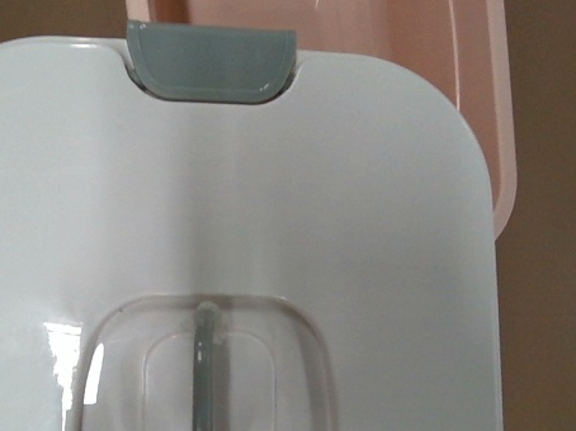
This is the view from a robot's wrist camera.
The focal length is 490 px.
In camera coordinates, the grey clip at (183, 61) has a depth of 18 cm.
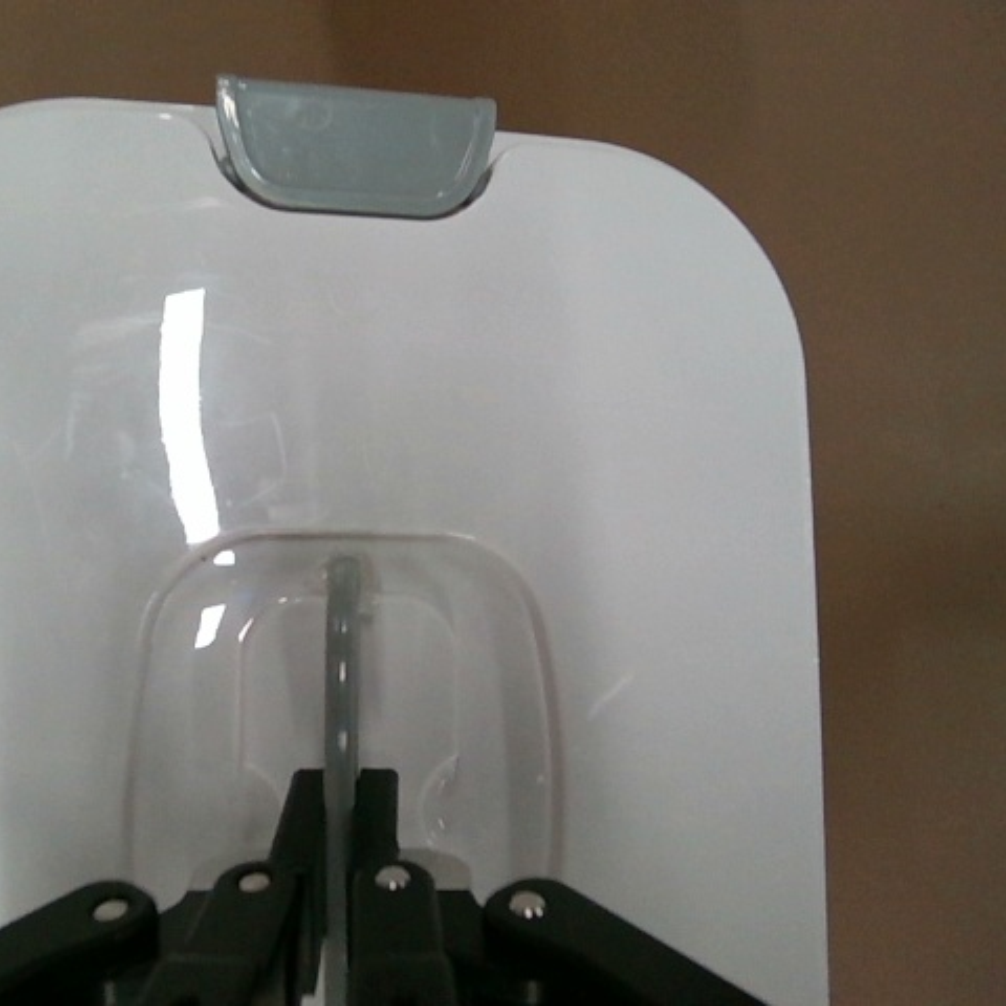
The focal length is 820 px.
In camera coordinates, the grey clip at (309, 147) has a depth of 19 cm.
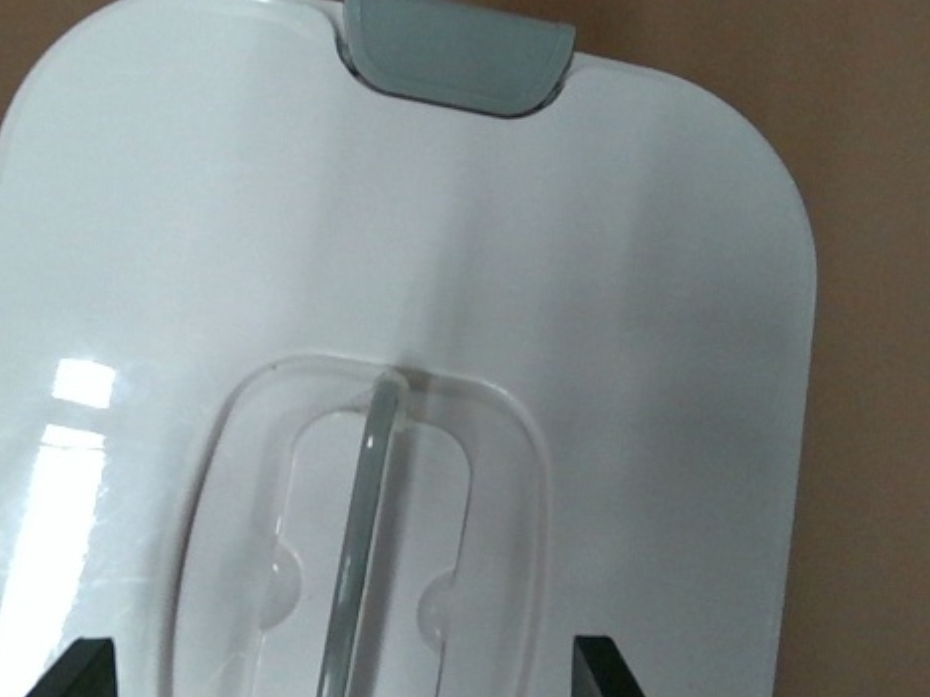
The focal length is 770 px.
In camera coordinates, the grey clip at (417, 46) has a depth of 26 cm.
